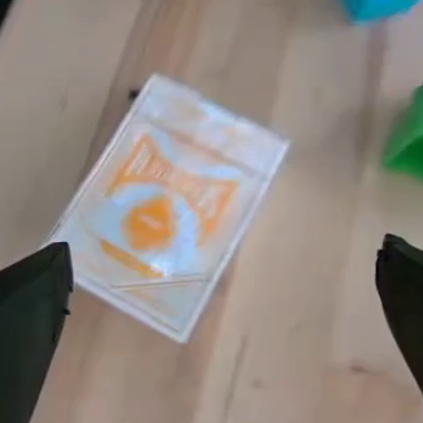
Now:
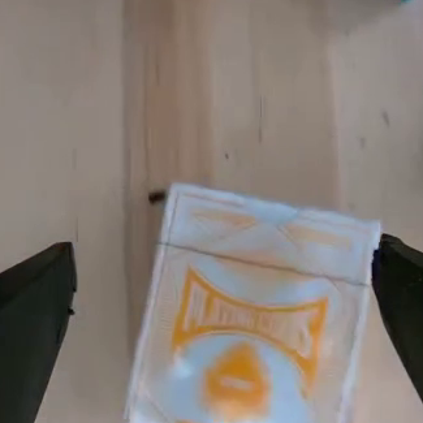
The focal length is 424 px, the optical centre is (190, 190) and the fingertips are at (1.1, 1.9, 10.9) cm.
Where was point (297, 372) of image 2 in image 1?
[199, 226]
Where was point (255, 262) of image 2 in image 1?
[195, 143]
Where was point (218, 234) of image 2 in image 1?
[173, 117]
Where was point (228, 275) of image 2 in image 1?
[172, 146]
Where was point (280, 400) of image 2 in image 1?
[179, 242]
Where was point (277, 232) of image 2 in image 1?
[218, 128]
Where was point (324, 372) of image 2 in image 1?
[219, 232]
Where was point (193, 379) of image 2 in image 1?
[120, 210]
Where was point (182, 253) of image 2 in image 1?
[144, 121]
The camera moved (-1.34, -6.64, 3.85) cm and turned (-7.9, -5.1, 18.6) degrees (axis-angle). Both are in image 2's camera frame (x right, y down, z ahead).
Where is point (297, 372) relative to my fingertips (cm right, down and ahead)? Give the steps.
Same point in image 1: (199, 226)
Lens distortion: small
Without the rotation = (199, 226) rotated by (7.9, 5.1, -18.6) degrees = (238, 158)
Shift in y = 158 - 372 = -214 px
Pixels from centre = 158 - 190 = -32 px
Depth = (focal length * move down - pixels from centre * move ahead) / shift = (424 * (-6.64) - (-32) * 3.85) / (-214) = (-2815.36 - (-123.2)) / (-214) = -2692.16 / (-214) = 12.6 cm
Right of the camera = (x - centre x) * depth / focal length = (297 - 190) * 12.6 / 424 = 3.2 cm
Down from the camera = (y - centre y) * depth / focal length = (372 - 190) * 12.6 / 424 = 5.4 cm
Offset = (right, down, depth) - fingertips = (3.2, 5.4, 12.6) - (1.1, 1.9, 10.9) = (2.1, 3.5, 1.7) cm
Is that point where the fingertips would close? no
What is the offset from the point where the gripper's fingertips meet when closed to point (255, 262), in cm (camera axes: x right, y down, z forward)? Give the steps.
Same point in image 1: (195, 143)
Lens distortion: small
Without the rotation = (195, 143) rotated by (7.9, 5.1, -18.6) degrees = (208, 78)
Shift in y = 78 - 262 = -184 px
Pixels from centre = 78 - 190 = -112 px
Depth = (focal length * move down - pixels from centre * move ahead) / shift = (424 * (-6.64) - (-112) * 3.85) / (-184) = (-2815.36 - (-431.2)) / (-184) = -2384.16 / (-184) = 13.0 cm
Right of the camera = (x - centre x) * depth / focal length = (255 - 190) * 13.0 / 424 = 2.0 cm
Down from the camera = (y - centre y) * depth / focal length = (262 - 190) * 13.0 / 424 = 2.2 cm
Offset = (right, down, depth) - fingertips = (2.0, 2.2, 13.0) - (1.1, 1.9, 10.9) = (0.9, 0.3, 2.1) cm
Is that point where the fingertips would close? no
